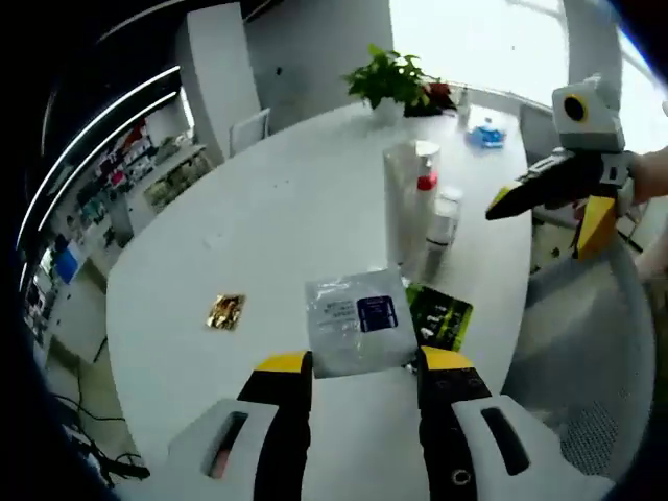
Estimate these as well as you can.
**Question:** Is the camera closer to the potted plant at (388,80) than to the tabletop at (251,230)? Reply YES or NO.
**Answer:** NO

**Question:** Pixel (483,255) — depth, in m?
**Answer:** Pixel (483,255) sits about 0.315m away.

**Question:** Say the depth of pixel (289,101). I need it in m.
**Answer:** 2.310m.

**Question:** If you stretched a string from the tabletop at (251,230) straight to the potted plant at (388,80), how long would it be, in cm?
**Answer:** My estimate is 77.0cm.

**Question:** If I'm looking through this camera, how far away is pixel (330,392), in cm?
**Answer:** The depth is 21.9cm.

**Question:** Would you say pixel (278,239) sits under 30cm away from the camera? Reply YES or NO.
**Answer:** NO

